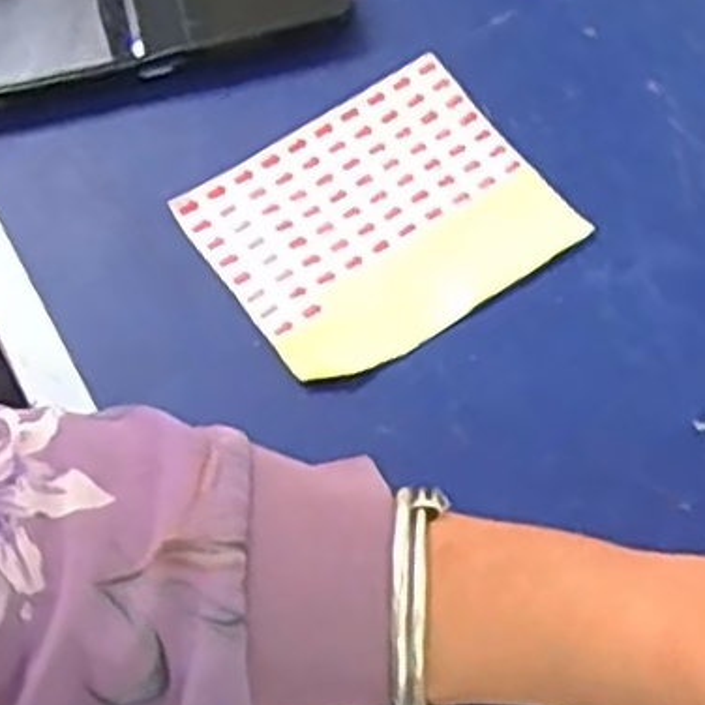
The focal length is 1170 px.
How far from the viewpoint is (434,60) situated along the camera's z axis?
1.501ft

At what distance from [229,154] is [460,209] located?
0.293 ft

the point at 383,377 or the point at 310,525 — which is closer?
the point at 310,525

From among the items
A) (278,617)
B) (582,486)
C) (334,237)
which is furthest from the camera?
(334,237)

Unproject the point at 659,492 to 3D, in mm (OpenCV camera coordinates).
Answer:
(101, 46, 382)

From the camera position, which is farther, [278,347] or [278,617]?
[278,347]

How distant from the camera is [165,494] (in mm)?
315

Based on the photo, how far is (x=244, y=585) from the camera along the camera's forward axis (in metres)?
0.304

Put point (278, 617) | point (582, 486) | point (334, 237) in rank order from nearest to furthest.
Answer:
point (278, 617)
point (582, 486)
point (334, 237)

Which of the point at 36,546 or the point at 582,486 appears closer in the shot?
the point at 36,546

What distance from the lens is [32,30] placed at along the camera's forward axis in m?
0.499

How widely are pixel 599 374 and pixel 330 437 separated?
0.309ft

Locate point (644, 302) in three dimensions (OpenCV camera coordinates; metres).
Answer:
(0.103, -0.017, 0.415)

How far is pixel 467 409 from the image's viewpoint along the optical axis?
1.297 feet

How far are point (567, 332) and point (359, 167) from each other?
10.2 centimetres

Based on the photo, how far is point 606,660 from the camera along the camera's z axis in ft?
0.951

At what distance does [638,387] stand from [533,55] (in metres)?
0.147

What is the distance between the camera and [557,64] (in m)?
0.460

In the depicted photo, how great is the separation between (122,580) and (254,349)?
0.394 feet

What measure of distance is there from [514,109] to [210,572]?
237mm

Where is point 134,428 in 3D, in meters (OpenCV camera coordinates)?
(-0.063, 0.022, 0.335)

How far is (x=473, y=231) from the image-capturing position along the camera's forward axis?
43.1 centimetres

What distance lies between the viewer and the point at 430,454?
0.387m
